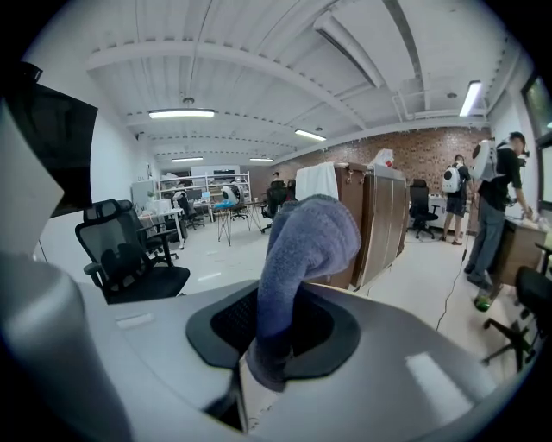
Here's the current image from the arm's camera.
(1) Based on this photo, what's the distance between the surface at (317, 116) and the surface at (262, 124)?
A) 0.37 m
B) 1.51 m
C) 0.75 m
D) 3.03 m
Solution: B
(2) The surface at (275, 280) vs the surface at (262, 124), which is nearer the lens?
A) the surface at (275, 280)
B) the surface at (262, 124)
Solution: A
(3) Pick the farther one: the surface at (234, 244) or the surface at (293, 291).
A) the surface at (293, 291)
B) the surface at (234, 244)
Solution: B
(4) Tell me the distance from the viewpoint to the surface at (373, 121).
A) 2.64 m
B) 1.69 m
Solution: A
